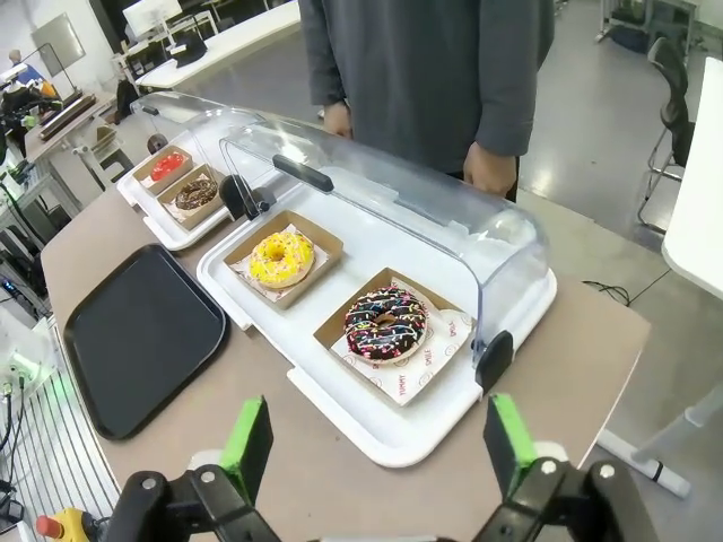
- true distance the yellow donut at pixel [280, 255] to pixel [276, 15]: 187cm.
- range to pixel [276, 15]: 181cm.
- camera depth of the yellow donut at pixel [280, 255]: 57cm.
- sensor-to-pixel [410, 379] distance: 42cm.
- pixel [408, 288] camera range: 49cm.
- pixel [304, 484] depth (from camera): 39cm.
